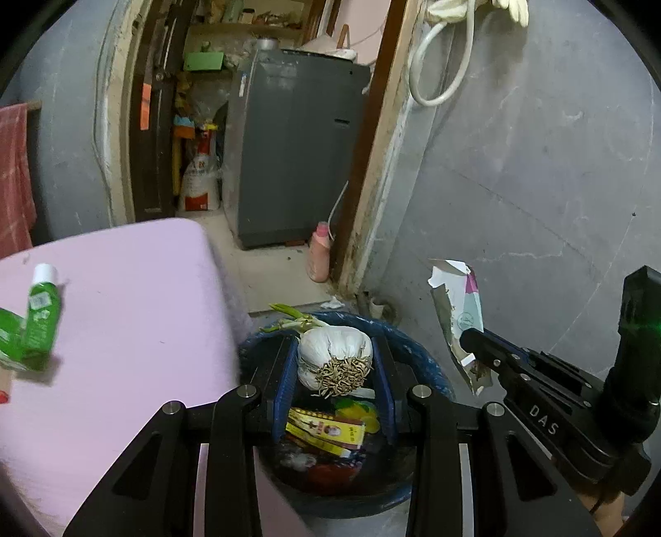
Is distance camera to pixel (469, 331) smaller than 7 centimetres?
no
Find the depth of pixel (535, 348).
approximately 42.1 centimetres
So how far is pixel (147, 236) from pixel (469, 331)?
approximately 32.7 centimetres
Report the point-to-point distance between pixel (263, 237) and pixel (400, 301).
approximately 63.7 centimetres
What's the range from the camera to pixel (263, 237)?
approximately 107.5 centimetres
